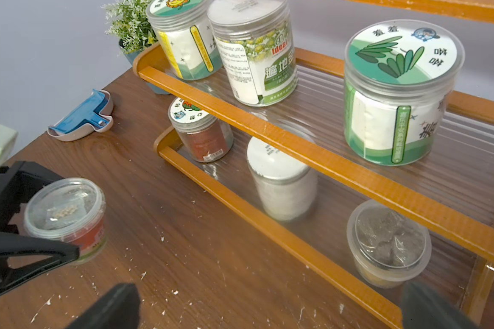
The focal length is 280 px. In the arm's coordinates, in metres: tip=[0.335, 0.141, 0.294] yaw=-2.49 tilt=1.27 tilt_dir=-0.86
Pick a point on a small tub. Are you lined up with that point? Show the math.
Small tub: at (388, 246)
Spot straight below the gripper: below the image
Error right in the image ≈ 0.099 m
Error up in the image ≈ 0.104 m
Image right, in the arm's axes = (cos(yaw), sin(yaw)) = (cos(-2.49), sin(-2.49)) = (-0.795, -0.606)
Image up, in the arm's axes = (-sin(yaw), cos(yaw)) = (0.606, -0.795)
Move = error right · image right + error up · image up = 0.099 · (-0.795, -0.606) + 0.104 · (0.606, -0.795) = (-0.016, -0.143) m
Target = tip + move = (0.335, 0.141) + (-0.016, -0.143) = (0.319, -0.002) m
Distance to move = √((-0.016)² + (-0.143)²) = 0.144 m
Lined up (within 0.02 m)? 0.144 ≥ 0.02, so no
